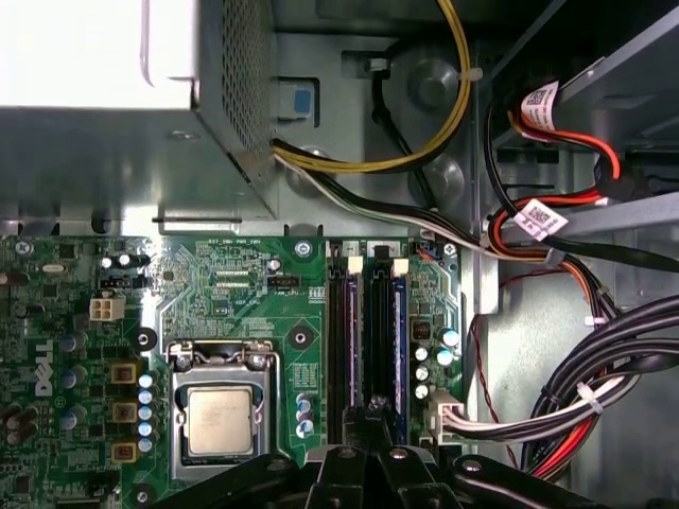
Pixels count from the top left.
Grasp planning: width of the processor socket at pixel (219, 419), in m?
0.030 meters.
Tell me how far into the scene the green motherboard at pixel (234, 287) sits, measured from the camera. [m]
0.206 meters.
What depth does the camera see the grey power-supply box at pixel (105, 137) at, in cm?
7.9 centimeters.
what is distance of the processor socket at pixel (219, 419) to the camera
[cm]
19.8 centimeters.
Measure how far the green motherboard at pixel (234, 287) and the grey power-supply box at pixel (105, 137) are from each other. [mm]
132 millimeters.
